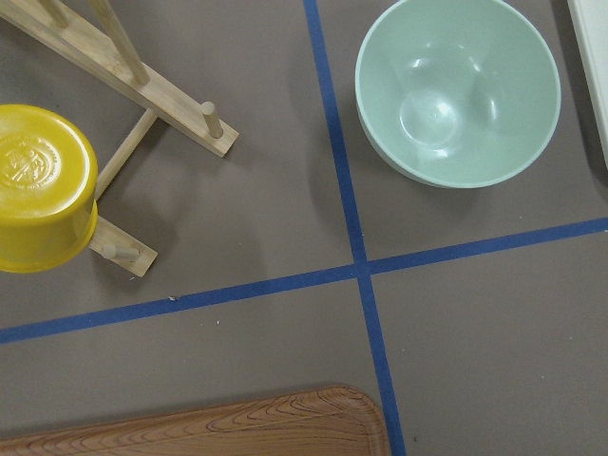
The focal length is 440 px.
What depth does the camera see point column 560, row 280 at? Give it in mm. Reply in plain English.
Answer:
Point column 560, row 280 lies at roughly 327 millimetres from the camera.
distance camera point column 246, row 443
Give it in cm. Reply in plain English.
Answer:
Measured from the camera, point column 246, row 443 is 28.8 centimetres away.
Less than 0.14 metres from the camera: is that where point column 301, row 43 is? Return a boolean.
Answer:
False
